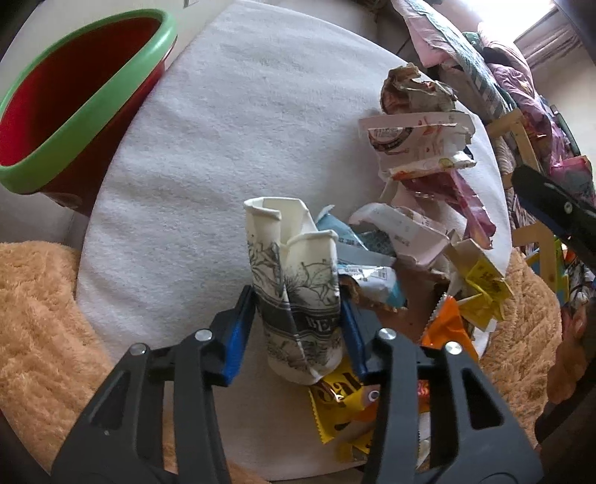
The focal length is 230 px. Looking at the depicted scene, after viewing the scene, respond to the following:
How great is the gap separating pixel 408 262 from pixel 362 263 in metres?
0.035

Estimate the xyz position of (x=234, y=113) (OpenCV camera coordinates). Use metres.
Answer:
(-0.047, -0.091, 0.151)

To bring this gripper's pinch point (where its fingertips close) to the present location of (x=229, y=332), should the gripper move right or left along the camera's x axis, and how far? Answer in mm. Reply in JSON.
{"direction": "left", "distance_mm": 26}

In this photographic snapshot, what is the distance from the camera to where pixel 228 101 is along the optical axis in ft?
0.498

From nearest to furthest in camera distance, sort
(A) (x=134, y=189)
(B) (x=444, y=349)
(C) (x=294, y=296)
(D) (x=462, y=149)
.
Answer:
(B) (x=444, y=349)
(C) (x=294, y=296)
(A) (x=134, y=189)
(D) (x=462, y=149)

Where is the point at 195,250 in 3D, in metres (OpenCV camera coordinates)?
(-0.059, 0.009, 0.125)

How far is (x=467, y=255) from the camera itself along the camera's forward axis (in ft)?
0.445

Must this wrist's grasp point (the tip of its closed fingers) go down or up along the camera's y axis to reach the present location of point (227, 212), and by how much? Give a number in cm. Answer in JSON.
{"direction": "up", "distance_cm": 4.8}

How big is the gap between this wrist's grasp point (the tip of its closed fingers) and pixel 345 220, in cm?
6.4

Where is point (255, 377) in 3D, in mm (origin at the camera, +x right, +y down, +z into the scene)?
(-25, 87, 119)

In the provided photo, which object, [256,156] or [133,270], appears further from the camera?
[256,156]

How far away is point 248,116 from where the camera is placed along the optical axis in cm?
15.5

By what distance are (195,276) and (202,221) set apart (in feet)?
0.108

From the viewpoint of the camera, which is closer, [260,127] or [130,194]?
[130,194]

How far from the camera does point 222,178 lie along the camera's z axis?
0.456ft

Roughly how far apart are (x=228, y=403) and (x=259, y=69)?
0.866 ft

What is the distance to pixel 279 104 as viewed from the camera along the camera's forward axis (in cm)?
16.6

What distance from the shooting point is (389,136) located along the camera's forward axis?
149 millimetres

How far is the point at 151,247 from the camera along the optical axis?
11.6 cm

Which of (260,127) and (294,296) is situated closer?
(294,296)

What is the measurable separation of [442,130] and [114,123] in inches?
9.68

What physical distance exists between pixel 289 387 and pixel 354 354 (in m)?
0.077

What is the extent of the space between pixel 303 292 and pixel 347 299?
0.072 feet

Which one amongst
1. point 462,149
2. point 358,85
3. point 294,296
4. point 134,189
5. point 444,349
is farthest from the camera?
point 358,85

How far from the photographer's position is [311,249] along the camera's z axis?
0.330 ft

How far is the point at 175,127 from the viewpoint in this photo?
13.4cm

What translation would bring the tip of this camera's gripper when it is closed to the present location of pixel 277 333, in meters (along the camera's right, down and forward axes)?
(-0.009, 0.009, -0.035)
